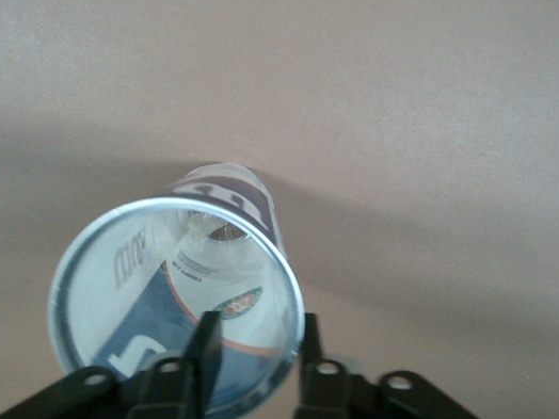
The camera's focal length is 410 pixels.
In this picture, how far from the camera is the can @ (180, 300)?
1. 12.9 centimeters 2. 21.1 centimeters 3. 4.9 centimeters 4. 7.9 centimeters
2. 21.1 centimeters

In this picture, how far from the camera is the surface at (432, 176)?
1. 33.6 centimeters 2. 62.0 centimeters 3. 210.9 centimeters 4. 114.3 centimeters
1. 33.6 centimeters

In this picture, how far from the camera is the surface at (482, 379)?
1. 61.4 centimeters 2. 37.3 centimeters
2. 37.3 centimeters

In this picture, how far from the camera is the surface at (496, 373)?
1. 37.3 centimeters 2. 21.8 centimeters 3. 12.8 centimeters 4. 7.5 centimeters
1. 37.3 centimeters

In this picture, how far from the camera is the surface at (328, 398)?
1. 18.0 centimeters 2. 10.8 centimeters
2. 10.8 centimeters

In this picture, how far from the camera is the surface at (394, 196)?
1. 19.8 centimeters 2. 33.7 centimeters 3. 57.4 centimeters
2. 33.7 centimeters

